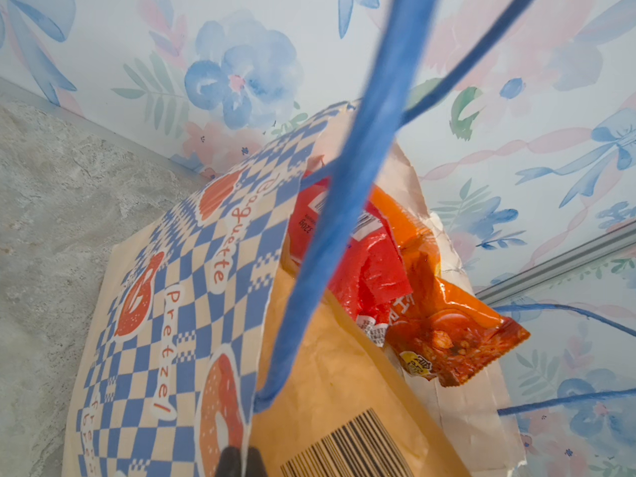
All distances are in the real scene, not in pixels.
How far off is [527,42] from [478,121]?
10.4 cm

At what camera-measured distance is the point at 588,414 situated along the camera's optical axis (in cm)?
78.1

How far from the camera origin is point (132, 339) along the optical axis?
169 mm

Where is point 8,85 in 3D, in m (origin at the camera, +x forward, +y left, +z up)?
(0.362, 0.382, 0.181)

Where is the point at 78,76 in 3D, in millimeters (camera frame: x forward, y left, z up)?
(402, 312, 200)

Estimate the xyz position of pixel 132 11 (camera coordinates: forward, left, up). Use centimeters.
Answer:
(37.1, 21.4, 24.4)

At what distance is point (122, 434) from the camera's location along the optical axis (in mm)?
145

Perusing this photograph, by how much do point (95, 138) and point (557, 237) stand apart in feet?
3.00

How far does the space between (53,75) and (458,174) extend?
64.6 cm

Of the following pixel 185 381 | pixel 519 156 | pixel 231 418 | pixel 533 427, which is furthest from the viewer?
pixel 533 427

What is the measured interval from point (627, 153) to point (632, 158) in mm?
19

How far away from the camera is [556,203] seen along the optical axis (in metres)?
0.76

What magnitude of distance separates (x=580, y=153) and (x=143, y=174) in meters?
0.70

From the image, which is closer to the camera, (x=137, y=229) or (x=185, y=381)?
(x=185, y=381)

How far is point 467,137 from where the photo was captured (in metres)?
0.61

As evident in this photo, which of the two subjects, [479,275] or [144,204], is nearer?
[144,204]

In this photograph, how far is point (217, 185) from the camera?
18.5 cm

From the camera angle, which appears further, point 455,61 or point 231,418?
point 455,61

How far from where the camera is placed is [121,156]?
1.385 feet

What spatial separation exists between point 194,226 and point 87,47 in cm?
37.3

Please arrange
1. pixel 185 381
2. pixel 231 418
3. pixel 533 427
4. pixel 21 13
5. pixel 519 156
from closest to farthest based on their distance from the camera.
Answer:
pixel 231 418 < pixel 185 381 < pixel 21 13 < pixel 519 156 < pixel 533 427

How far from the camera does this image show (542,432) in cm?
81.7

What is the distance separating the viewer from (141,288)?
186 millimetres
